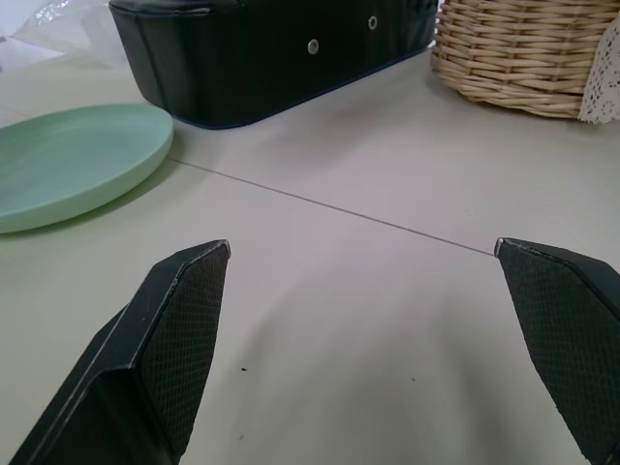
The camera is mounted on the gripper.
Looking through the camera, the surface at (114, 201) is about 26.1 cm away.
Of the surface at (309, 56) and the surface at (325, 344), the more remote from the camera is the surface at (309, 56).
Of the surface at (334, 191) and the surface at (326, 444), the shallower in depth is the surface at (326, 444).
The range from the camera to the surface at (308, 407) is 13.5 cm.
